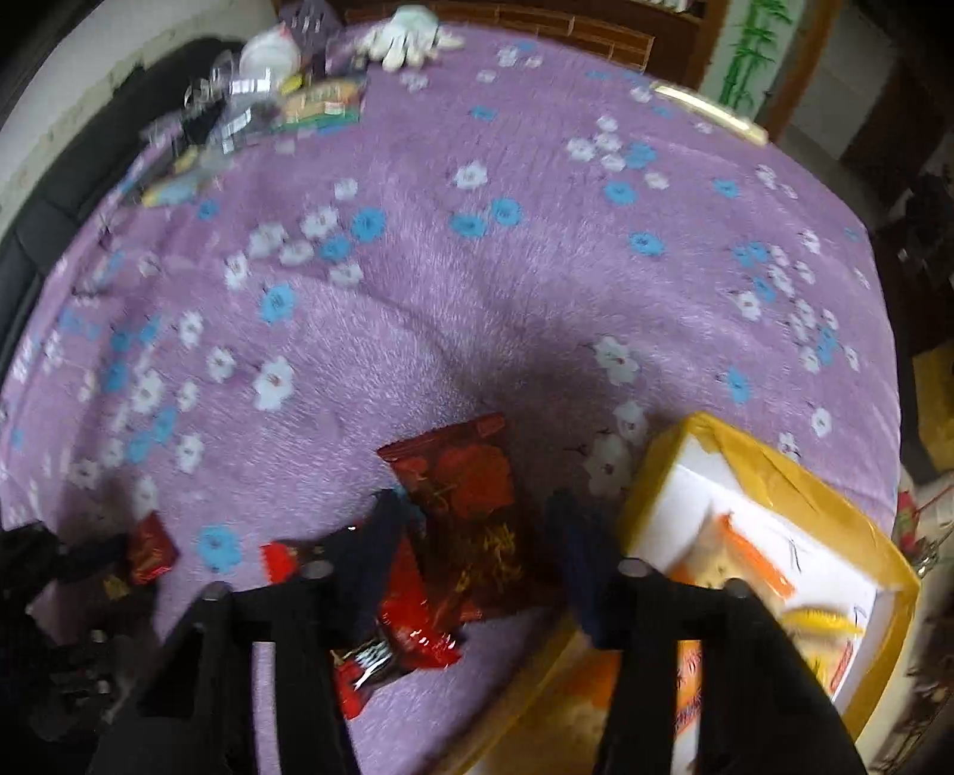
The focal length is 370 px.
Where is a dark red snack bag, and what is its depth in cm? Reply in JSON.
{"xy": [485, 569], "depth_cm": 11.4}
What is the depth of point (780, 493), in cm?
11.0
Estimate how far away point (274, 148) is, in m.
0.224
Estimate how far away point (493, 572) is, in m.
0.114
